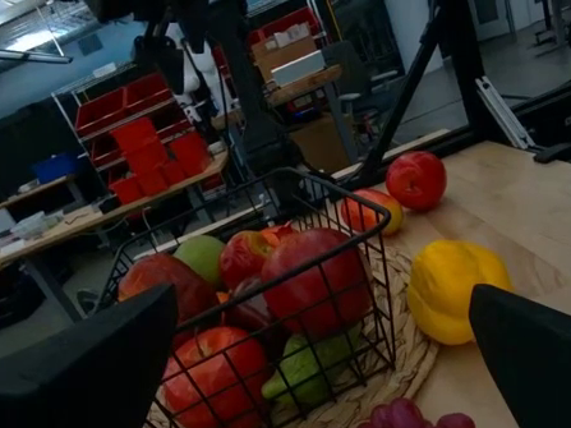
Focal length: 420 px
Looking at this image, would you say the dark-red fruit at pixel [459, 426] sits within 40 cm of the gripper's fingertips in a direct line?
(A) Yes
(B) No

(A)

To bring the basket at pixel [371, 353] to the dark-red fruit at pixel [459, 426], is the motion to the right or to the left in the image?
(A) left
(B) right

(B)

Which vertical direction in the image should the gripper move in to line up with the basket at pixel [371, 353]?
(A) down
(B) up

(A)

